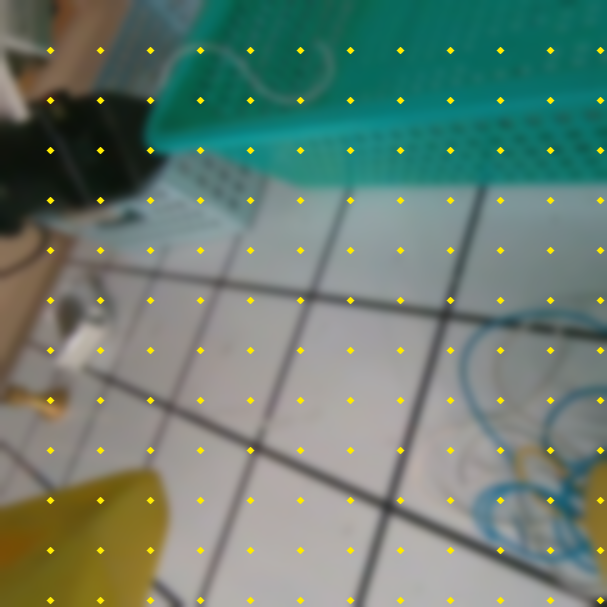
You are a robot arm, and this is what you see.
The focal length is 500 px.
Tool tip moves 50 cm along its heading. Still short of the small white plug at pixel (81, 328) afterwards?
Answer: No
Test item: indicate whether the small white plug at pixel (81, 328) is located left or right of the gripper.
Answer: left
